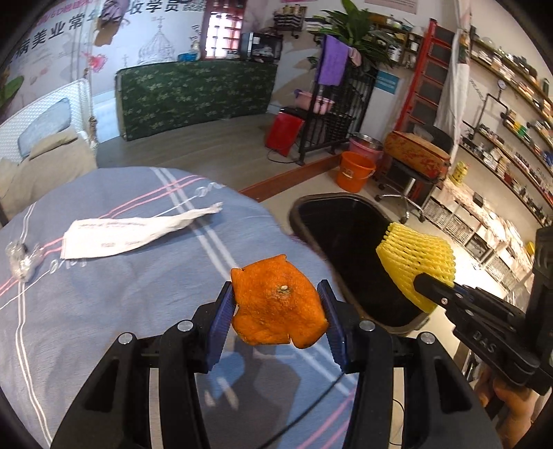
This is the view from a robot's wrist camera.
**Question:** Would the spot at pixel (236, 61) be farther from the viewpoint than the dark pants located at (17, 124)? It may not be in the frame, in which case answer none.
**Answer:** none

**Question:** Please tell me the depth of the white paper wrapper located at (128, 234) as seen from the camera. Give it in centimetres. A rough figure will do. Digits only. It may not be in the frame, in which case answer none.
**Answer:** 22

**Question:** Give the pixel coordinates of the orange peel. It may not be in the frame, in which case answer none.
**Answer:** (278, 302)

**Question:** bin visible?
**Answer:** yes

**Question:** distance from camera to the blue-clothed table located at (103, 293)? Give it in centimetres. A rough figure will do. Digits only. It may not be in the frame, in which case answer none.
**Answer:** 16

